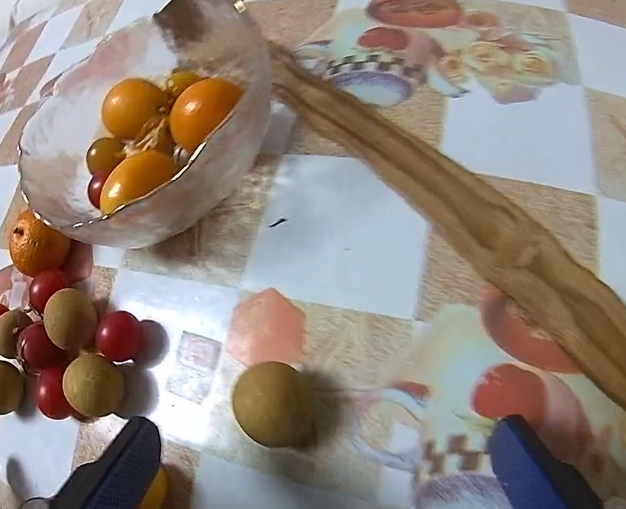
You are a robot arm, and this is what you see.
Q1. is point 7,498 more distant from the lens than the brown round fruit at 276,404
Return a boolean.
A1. True

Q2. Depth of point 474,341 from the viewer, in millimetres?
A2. Approximately 130 millimetres

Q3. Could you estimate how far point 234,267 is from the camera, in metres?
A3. Approximately 0.163 metres

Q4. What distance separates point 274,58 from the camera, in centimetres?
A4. Approximately 19.7 centimetres

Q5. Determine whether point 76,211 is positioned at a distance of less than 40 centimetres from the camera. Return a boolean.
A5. True

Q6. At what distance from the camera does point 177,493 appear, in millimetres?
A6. Approximately 133 millimetres

